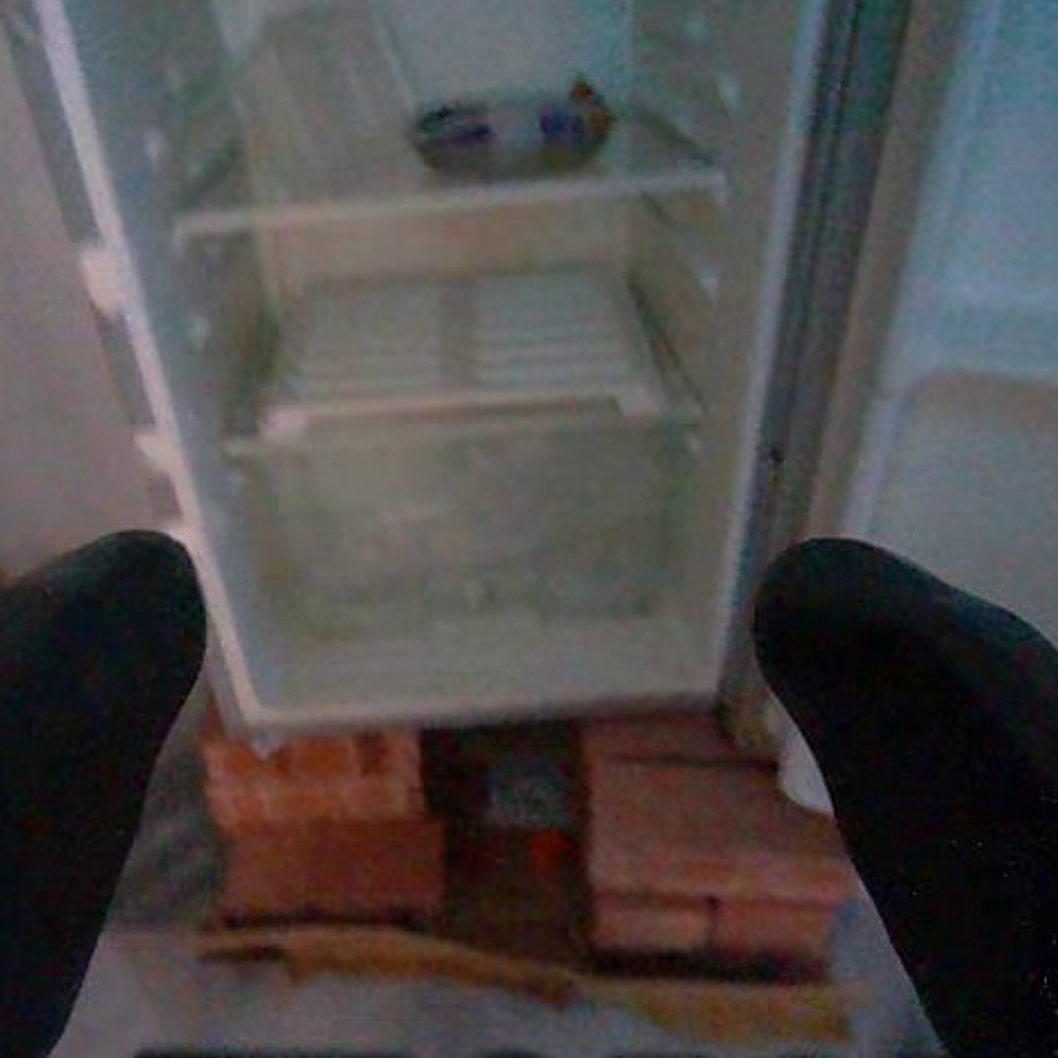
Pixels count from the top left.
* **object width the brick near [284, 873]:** 8 centimeters
